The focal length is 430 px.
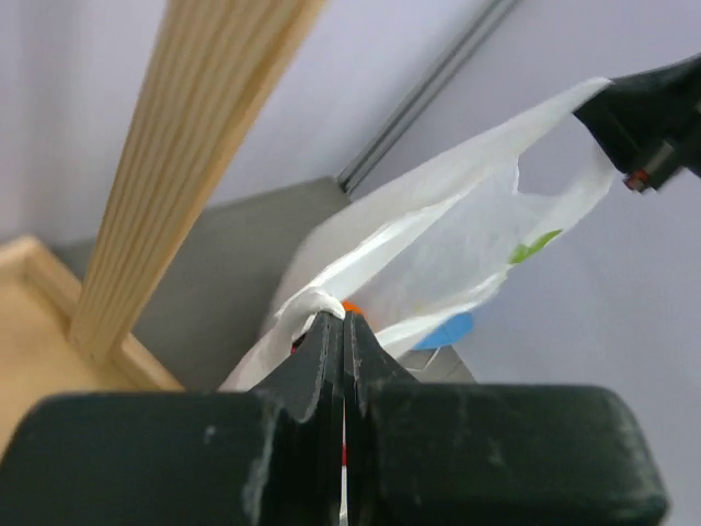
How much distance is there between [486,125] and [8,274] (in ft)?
2.052

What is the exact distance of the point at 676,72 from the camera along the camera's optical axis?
0.254m

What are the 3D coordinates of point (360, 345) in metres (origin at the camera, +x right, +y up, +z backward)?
(0.002, -0.020, -0.106)

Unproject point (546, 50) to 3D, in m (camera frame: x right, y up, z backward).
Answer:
(0.257, 0.283, -0.562)

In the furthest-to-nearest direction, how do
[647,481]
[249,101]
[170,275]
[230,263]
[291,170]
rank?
[291,170], [230,263], [170,275], [249,101], [647,481]

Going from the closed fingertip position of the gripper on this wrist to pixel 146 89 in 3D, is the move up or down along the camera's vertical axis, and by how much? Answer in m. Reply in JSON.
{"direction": "up", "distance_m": 0.096}

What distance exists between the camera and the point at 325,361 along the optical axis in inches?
3.79

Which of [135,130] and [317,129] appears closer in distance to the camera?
[135,130]

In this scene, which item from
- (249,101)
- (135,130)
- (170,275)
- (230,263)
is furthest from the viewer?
(230,263)

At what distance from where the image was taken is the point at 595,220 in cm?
59.2

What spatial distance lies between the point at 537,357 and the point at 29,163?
722mm

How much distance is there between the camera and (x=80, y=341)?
0.407 m

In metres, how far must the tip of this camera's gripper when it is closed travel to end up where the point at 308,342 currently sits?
0.040

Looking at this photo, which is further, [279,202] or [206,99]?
[279,202]

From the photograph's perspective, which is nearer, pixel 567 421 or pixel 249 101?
pixel 567 421

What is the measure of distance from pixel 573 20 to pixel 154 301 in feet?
2.028

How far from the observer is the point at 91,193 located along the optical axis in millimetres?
438

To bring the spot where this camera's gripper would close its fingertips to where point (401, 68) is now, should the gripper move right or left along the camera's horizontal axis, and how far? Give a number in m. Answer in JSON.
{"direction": "right", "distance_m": 0.073}

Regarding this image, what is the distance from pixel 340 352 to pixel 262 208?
23.08 inches

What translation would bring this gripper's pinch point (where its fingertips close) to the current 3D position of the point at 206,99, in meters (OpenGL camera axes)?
(-0.054, 0.084, -0.020)

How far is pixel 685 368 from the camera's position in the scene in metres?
0.580

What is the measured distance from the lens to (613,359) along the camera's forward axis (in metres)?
0.636

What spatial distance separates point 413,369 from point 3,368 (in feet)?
1.646

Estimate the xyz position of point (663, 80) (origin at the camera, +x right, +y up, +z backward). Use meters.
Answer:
(0.192, 0.114, -0.262)

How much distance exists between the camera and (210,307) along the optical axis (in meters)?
0.536

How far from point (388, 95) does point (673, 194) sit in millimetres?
402

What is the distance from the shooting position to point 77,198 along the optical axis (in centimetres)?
43.4
